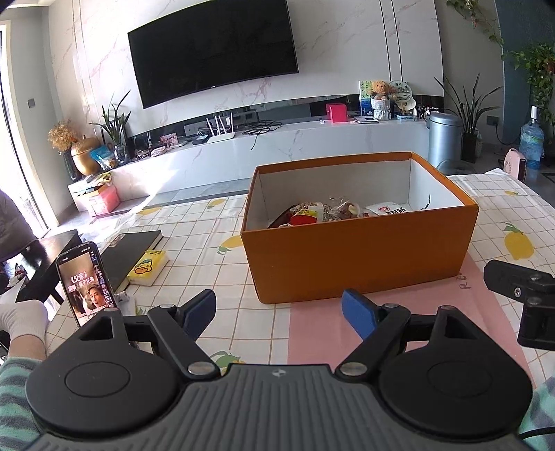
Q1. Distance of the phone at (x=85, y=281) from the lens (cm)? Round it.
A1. 26 centimetres, roughly.

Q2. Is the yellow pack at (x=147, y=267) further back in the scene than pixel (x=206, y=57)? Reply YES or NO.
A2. NO

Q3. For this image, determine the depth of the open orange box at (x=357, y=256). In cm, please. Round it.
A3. The open orange box at (x=357, y=256) sits about 28 centimetres away.

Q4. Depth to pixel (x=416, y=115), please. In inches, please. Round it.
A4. It's 62 inches away.

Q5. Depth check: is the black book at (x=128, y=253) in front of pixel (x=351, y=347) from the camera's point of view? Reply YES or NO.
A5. NO

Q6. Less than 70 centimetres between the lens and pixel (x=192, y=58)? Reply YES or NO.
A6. NO

